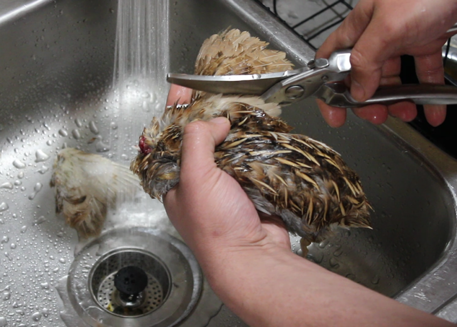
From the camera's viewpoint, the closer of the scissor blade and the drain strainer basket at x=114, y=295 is the scissor blade.
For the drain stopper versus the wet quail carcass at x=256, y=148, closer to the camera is the wet quail carcass.
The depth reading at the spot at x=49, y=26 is 63.1cm.
